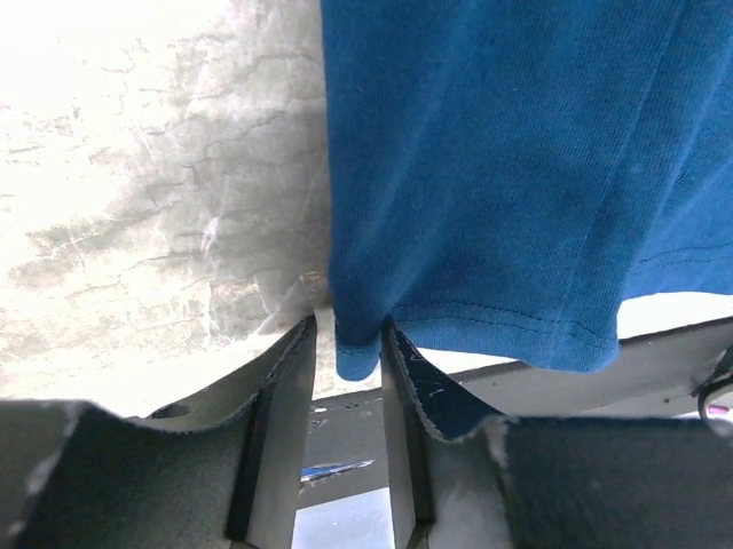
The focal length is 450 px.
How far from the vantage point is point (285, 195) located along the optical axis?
0.357ft

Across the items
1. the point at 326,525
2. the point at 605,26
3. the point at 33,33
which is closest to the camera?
the point at 33,33

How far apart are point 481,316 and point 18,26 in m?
0.13

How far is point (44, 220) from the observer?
9.8cm

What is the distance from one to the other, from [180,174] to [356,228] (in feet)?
0.14

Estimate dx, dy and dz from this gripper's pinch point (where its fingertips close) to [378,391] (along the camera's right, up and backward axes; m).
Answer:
(0.012, -0.033, -0.049)

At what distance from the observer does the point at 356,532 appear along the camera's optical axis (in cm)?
35.1

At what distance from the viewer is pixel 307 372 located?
0.12 meters

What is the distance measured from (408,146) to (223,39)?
0.04m

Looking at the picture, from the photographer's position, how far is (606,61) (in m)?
0.10

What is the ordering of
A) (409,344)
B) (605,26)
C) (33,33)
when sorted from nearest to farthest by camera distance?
(33,33)
(605,26)
(409,344)

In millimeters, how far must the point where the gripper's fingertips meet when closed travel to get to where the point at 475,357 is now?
74

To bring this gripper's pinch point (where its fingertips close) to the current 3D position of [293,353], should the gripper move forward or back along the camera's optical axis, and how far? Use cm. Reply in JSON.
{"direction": "back", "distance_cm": 3.9}

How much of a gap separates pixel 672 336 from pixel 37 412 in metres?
0.28

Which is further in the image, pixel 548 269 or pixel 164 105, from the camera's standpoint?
pixel 548 269

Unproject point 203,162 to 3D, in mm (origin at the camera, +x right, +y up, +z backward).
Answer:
(-35, 25, -97)

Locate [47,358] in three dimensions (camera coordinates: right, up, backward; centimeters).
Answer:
(-9.3, -2.4, -13.0)

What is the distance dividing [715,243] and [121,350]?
0.21 m

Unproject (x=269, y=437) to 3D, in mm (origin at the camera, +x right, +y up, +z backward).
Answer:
(-17, -29, -80)

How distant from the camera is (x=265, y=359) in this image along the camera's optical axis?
4.16 inches

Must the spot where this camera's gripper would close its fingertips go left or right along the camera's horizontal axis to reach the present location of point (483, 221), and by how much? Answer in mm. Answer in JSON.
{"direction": "right", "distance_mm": 40}

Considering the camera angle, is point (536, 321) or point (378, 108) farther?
point (536, 321)

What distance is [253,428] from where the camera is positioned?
7.0 cm

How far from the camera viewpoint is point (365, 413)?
8.16 inches

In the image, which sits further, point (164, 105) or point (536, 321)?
point (536, 321)

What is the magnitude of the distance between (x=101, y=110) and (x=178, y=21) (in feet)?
0.07

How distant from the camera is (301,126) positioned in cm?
9.7
